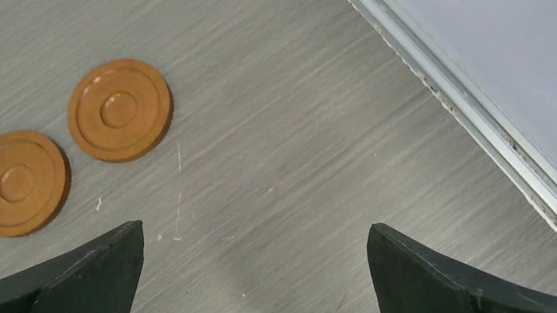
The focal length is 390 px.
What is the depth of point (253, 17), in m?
0.405
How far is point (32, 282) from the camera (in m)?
0.086
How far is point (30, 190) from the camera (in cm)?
38.2
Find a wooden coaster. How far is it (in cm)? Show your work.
Position in the image: (122, 104)
Endpoints: (72, 135), (166, 87)
Size in pixels = √((166 - 72)² + (135 - 87)²) = 106 px
Physical size ≈ 10.7 cm
Depth = focal length × physical size / size in pixels = 390 × 10.7 / 106 = 39.4 cm
